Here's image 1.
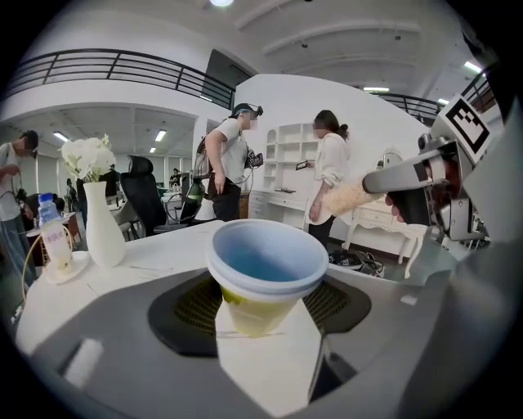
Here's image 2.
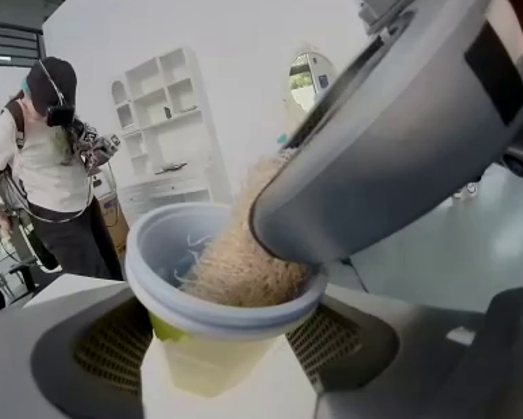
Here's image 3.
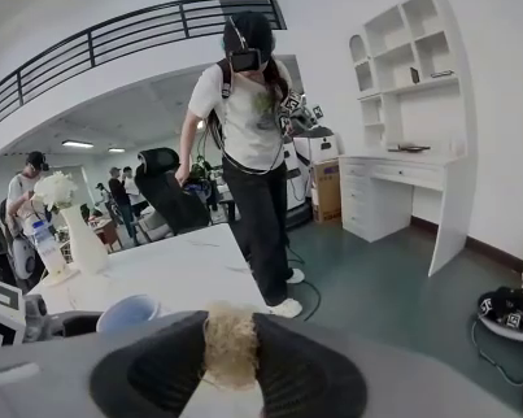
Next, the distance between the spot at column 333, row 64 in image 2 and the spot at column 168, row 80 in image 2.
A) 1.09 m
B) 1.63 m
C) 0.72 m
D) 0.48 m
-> B) 1.63 m
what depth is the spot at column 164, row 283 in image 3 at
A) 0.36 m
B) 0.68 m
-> A) 0.36 m
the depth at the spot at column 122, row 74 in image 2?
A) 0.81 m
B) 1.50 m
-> B) 1.50 m
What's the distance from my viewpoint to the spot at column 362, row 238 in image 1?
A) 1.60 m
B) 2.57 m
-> A) 1.60 m
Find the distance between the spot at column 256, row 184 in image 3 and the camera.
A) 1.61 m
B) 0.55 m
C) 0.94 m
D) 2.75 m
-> C) 0.94 m
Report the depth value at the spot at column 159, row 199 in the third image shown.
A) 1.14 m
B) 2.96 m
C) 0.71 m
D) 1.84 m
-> A) 1.14 m
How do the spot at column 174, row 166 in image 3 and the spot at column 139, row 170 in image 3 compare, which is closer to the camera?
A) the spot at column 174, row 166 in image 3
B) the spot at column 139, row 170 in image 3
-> B) the spot at column 139, row 170 in image 3
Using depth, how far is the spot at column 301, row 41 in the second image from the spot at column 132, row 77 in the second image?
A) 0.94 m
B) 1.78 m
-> B) 1.78 m
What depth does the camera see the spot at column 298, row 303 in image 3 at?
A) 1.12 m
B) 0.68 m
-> A) 1.12 m
